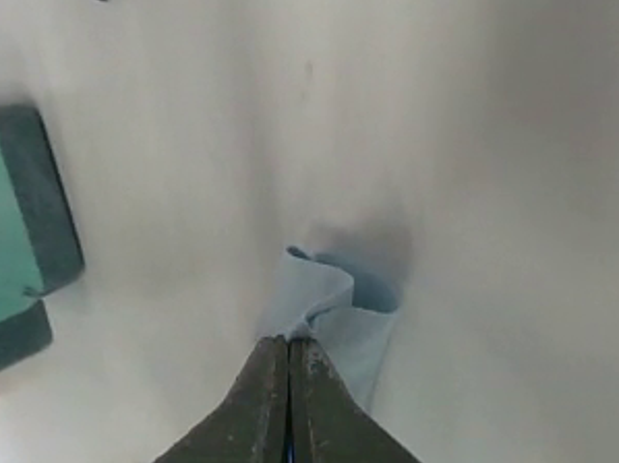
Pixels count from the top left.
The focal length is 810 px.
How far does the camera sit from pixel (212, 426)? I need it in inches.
Around 3.9 inches
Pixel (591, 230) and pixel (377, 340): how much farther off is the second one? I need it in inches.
Around 1.6 inches
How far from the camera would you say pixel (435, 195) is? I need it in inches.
Around 5.9 inches
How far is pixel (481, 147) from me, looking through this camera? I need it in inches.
Around 5.5 inches
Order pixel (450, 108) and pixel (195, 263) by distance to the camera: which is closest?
Pixel (450, 108)
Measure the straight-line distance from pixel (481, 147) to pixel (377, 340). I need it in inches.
Around 2.0 inches
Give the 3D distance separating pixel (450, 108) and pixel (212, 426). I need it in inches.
Around 2.9 inches
